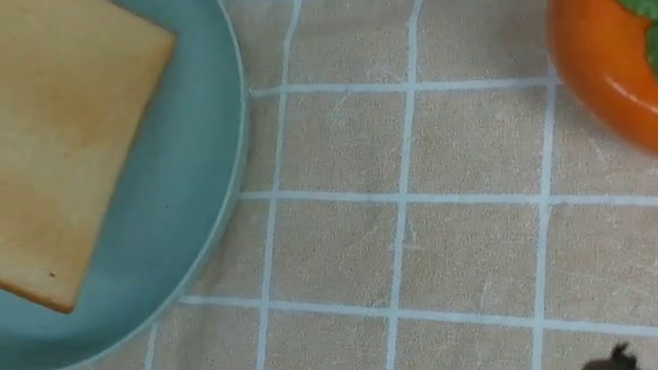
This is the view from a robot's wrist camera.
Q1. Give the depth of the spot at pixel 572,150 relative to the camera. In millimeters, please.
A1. 345 mm

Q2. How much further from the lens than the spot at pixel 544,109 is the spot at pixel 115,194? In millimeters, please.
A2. 62 mm

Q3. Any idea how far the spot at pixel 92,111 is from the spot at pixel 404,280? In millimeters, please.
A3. 127 mm

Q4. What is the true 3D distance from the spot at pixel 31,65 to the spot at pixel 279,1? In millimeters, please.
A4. 102 mm

